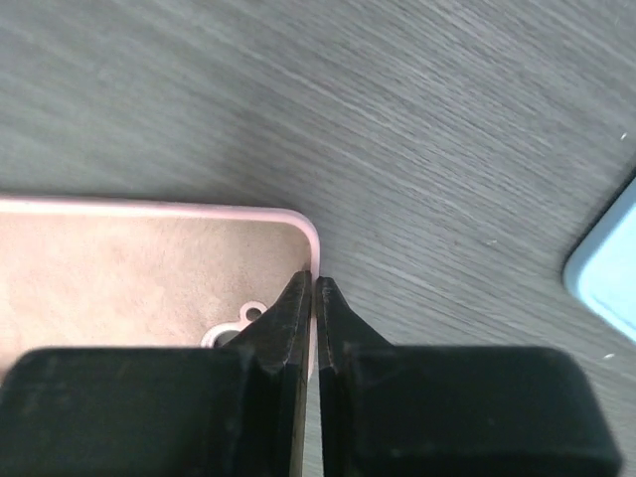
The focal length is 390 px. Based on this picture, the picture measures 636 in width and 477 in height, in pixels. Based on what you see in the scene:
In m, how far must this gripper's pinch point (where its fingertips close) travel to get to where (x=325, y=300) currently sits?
0.04

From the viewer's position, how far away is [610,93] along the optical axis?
0.525ft

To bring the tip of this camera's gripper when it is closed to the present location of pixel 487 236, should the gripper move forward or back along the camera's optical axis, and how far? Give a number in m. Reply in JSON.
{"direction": "forward", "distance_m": 0.020}

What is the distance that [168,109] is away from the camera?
141mm

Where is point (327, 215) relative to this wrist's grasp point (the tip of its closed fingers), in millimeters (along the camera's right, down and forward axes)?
(6, -27, 8)

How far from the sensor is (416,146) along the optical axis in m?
0.15

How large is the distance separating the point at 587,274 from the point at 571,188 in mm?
41

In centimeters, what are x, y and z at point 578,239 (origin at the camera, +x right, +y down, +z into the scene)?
(11.8, 0.1, 17.5)

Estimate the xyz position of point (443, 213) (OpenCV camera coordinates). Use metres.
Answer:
(0.052, -0.011, 0.164)

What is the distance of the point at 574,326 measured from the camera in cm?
18.7

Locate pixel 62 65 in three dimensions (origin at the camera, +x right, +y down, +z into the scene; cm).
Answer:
(-8.9, -6.0, 13.3)

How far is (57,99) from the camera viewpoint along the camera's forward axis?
0.444 feet

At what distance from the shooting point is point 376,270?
0.546ft

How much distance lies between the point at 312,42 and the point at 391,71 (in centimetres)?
3.1

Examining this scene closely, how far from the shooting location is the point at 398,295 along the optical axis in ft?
0.56

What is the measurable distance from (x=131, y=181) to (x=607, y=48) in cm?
19.5

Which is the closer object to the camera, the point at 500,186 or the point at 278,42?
the point at 278,42

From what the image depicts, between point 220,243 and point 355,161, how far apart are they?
0.06 meters

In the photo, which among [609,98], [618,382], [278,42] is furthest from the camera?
[618,382]

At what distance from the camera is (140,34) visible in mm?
133

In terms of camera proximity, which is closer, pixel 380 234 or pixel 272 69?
pixel 272 69

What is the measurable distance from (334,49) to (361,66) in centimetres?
1.2

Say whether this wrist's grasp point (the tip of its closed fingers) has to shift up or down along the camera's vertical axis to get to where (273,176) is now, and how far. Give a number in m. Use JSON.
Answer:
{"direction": "up", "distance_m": 0.042}

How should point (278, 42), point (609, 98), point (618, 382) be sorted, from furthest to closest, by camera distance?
point (618, 382) → point (609, 98) → point (278, 42)

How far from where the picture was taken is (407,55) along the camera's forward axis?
146mm

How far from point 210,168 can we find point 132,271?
0.05m

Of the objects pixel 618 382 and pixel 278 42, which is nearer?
pixel 278 42
